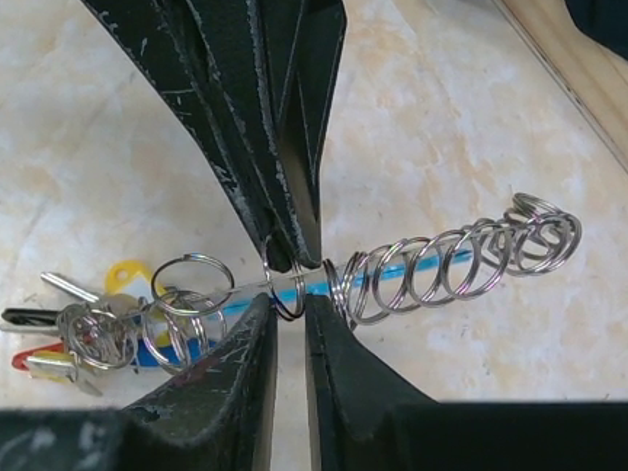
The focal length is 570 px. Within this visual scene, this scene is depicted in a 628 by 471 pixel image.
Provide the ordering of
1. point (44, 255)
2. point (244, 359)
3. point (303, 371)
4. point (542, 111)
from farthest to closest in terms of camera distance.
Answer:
point (542, 111) → point (303, 371) → point (44, 255) → point (244, 359)

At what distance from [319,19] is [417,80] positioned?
206 mm

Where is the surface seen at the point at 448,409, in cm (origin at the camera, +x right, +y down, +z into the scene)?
(0.8, 1.1, 3.5)

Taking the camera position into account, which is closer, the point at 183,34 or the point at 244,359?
the point at 244,359

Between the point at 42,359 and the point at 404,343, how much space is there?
0.184 metres

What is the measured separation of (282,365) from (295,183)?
16.9 cm

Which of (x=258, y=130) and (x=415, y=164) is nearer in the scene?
(x=258, y=130)

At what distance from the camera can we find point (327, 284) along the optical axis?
0.155 metres

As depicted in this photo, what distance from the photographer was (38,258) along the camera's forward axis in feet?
0.876

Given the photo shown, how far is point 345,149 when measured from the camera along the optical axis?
13.10 inches

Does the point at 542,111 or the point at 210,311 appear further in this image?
the point at 542,111

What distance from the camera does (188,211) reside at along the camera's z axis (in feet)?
0.968

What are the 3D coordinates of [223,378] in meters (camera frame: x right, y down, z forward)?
(-0.014, 0.023, 0.090)

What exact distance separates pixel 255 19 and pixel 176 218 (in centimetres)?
18.7

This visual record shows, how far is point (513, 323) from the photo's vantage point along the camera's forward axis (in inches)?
13.50

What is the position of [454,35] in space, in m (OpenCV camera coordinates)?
(0.093, -0.133, 0.377)

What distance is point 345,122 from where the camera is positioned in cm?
33.6

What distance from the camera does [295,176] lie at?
0.145 m

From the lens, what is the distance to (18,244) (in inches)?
10.45

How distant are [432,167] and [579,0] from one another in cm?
13.5

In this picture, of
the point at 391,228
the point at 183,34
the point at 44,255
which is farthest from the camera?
the point at 391,228

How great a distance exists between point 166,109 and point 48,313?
0.393 ft

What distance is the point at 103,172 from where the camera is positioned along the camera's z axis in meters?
0.286
